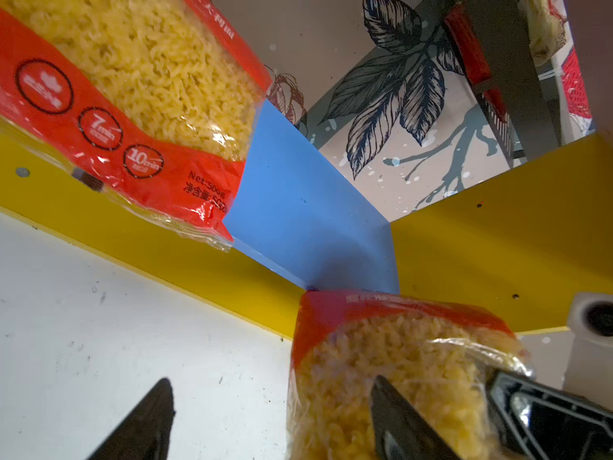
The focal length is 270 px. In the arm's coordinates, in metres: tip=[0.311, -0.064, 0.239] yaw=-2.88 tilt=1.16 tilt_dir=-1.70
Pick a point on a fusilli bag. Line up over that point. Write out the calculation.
Fusilli bag: pixel (126, 87)
Spot straight below the gripper: (95, 403)
Gap right in the picture: about -0.070 m, after correcting for the viewing angle (in raw pixels, the point is right of the landing spot)
Gap up in the picture: about 0.145 m
Picture right, in the arm's axes = (cos(yaw), sin(yaw)) = (cos(-2.88), sin(-2.88)) = (-0.966, -0.259)
Picture up, in the arm's axes = (-sin(yaw), cos(yaw)) = (0.259, -0.966)
Move = gap right * picture right + gap up * picture up = -0.070 * (-0.966, -0.259) + 0.145 * (0.259, -0.966) = (0.105, -0.122) m
Goal = tip + move = (0.311, -0.064) + (0.105, -0.122) = (0.416, -0.186) m
Distance to move = sqrt(0.105^2 + (-0.122)^2) = 0.161 m
Lined up already (within 0.02 m)? 0.161 >= 0.02, so no
